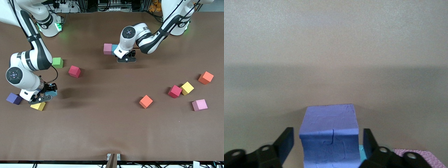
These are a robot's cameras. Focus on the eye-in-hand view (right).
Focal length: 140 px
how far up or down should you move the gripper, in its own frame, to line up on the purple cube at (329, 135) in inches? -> up 0.6 inches
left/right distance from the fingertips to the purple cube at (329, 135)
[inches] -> right 0.1 inches
